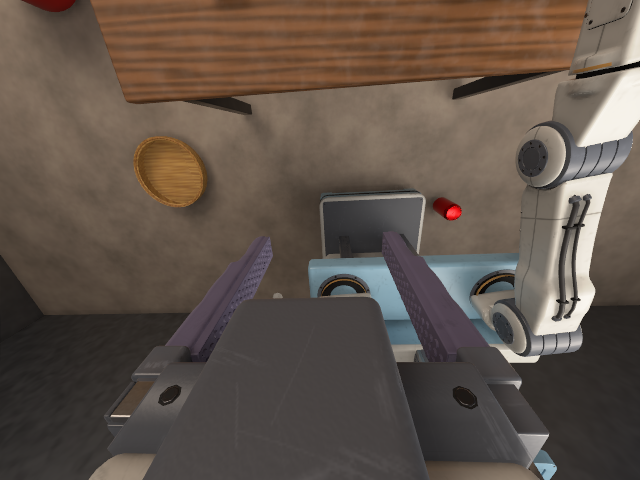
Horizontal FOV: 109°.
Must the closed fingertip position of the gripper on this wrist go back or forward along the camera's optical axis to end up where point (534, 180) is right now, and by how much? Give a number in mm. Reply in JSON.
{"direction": "forward", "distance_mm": 170}

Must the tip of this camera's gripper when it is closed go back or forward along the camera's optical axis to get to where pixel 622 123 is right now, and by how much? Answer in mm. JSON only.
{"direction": "forward", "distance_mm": 97}

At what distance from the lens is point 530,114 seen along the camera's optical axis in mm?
1194

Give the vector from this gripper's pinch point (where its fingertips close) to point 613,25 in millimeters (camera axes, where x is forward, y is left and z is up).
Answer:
(64, -293, 221)

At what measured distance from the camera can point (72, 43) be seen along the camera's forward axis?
3.783 ft

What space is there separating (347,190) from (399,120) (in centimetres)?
46.0

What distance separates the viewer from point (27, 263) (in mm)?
1736

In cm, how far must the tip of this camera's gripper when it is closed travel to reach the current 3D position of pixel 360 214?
109.2

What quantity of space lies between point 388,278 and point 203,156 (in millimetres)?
1312

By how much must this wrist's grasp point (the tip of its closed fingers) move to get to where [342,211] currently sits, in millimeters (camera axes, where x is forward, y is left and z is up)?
(1059, -116, 156)

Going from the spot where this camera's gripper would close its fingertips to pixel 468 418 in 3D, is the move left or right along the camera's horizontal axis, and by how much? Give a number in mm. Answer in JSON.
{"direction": "right", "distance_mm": 26}

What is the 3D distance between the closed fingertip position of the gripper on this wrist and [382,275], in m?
0.41

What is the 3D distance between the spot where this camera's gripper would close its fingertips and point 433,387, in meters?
0.12

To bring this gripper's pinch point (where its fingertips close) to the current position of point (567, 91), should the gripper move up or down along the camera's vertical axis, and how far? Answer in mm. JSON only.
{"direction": "up", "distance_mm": 186}

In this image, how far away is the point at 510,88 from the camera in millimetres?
1151

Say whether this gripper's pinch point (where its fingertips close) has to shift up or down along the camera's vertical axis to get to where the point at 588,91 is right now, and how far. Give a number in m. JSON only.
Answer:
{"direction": "up", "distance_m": 0.170}

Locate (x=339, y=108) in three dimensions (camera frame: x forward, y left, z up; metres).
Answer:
(1.220, -0.104, 0.701)

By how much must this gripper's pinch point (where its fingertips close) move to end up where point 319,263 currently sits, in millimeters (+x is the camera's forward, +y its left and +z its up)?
(391, 6, -54)

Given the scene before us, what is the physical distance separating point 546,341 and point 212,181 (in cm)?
156.2

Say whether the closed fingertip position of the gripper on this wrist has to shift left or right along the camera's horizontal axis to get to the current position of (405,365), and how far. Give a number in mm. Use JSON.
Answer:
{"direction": "right", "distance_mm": 17}
